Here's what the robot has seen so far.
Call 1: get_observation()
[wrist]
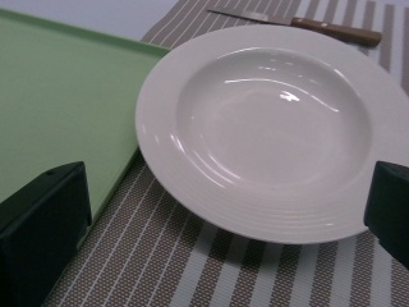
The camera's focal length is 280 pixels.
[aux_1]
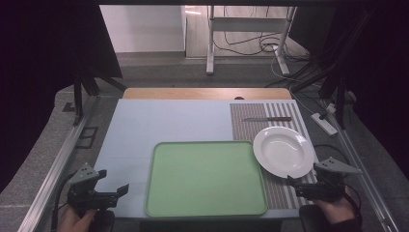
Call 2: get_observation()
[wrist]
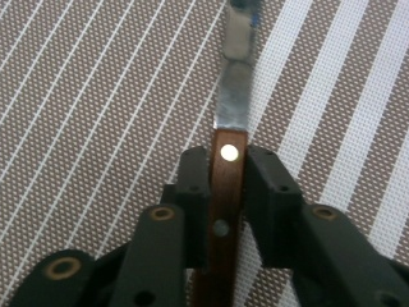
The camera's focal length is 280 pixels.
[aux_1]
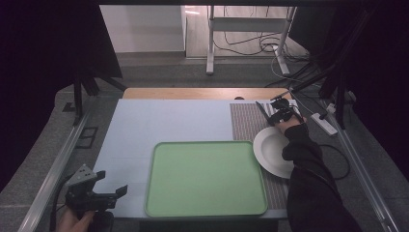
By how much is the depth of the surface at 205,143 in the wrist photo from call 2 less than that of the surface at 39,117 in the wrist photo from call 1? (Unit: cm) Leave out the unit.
15.2
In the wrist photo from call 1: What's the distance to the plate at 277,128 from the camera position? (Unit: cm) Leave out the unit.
23.9
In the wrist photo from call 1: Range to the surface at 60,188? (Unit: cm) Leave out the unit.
7.3
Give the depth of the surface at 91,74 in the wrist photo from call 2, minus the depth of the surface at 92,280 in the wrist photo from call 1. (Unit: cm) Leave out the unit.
-6.0
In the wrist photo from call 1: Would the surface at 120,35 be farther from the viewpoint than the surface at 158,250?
yes
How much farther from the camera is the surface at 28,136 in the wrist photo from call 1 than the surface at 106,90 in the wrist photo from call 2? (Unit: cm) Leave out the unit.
12.6
